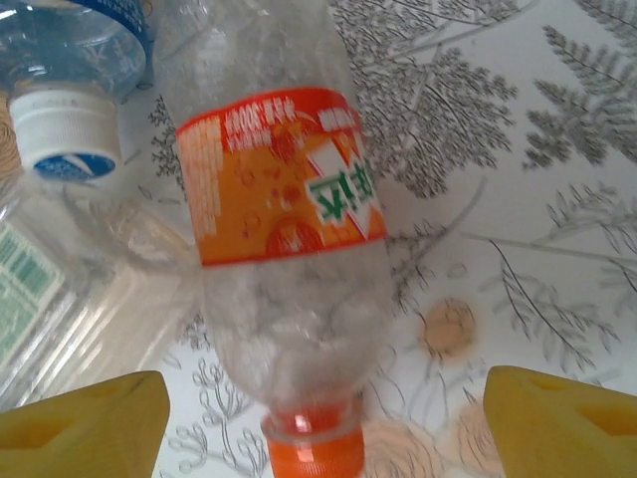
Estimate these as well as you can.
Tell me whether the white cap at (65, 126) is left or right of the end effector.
left

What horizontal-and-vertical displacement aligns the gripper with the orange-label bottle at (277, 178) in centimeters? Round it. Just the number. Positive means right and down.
(-1, -4)

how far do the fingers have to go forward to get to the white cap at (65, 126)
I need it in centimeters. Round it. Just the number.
6

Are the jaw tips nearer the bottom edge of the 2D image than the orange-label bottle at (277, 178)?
yes

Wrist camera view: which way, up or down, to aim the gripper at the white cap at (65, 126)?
up

